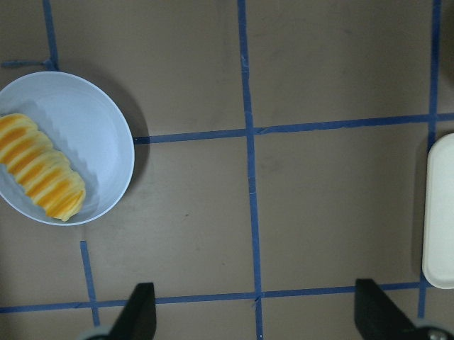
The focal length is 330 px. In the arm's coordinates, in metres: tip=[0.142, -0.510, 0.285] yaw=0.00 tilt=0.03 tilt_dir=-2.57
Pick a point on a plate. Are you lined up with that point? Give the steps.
Plate: at (438, 223)
Going straight down, the gripper lands at: (243, 184)
Offset right in the image ≈ 0.270 m
Offset up in the image ≈ -0.062 m
Image right, in the arm's axes = (cos(yaw), sin(yaw)) = (cos(0.00), sin(0.00)) = (1.000, 0.000)
Image up, in the arm's axes = (-sin(yaw), cos(yaw)) = (0.000, 1.000)
Move = offset right × image right + offset up × image up = 0.270 × (1.000, 0.000) + (-0.062) × (0.000, 1.000) = (0.270, -0.062) m
Goal = tip + move = (0.142, -0.510) + (0.270, -0.062) = (0.412, -0.572) m
Length of the move = √(0.270² + (-0.062)²) = 0.277 m
Lined up (within 0.02 m)? 0.277 ≥ 0.02, so no
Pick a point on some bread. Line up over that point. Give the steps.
Bread: at (40, 168)
Going straight down, the gripper lands at: (243, 184)
Offset right in the image ≈ -0.255 m
Offset up in the image ≈ 0.034 m
Image right, in the arm's axes = (cos(yaw), sin(yaw)) = (cos(0.00), sin(0.00)) = (1.000, 0.000)
Image up, in the arm's axes = (-sin(yaw), cos(yaw)) = (0.000, 1.000)
Move = offset right × image right + offset up × image up = -0.255 × (1.000, 0.000) + 0.034 × (0.000, 1.000) = (-0.255, 0.034) m
Goal = tip + move = (0.142, -0.510) + (-0.255, 0.034) = (-0.113, -0.476) m
Length of the move = √((-0.255)² + 0.034²) = 0.257 m
Lined up before moving (within 0.02 m)? 0.257 ≥ 0.02, so no
